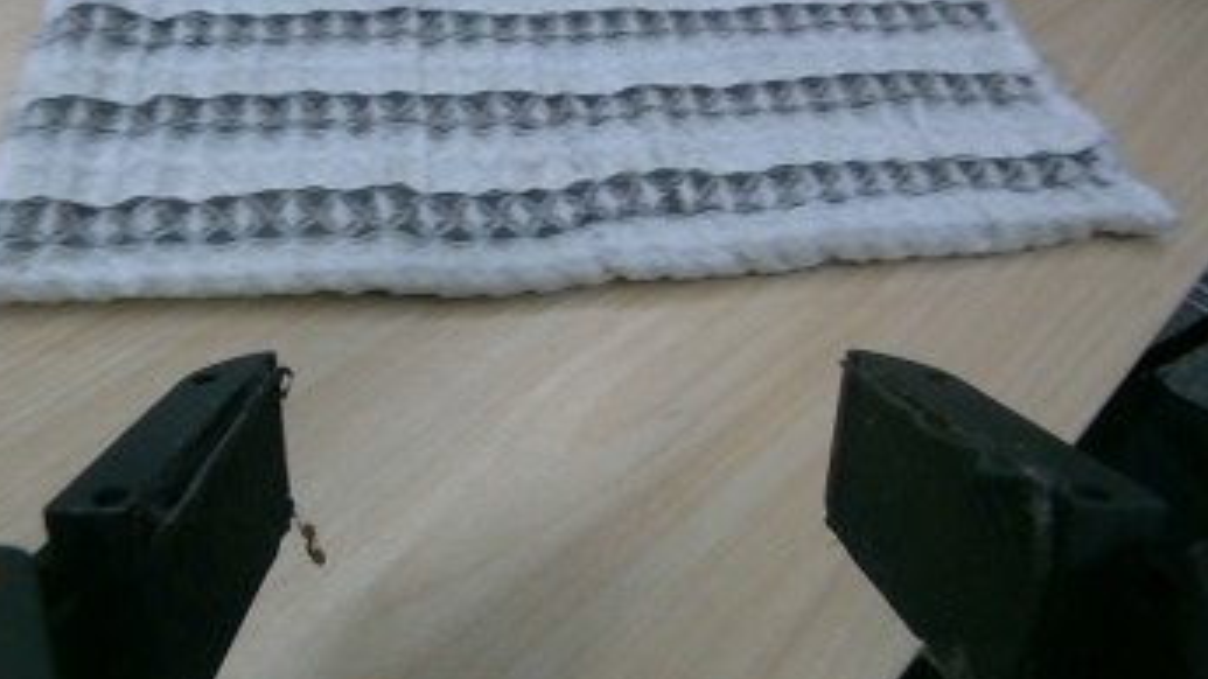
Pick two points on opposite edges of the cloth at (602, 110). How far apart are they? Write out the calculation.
Real size ≈ 27.7 cm
Opposite edges: (12, 110), (1080, 110)
Size in the image = 1080 - 12 = 1068 px
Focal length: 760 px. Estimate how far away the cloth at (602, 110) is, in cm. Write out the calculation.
Distance from the camera = focal length × real size / size in the image = 760 × 27.7 / 1068 = 19.7 cm
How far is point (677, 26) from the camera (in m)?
0.214
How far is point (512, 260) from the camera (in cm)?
16.3
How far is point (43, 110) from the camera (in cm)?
18.5
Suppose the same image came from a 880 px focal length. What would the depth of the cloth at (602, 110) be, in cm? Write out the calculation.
Distance from the camera = focal length × real size / size in the image = 880 × 27.7 / 1068 = 22.8 cm
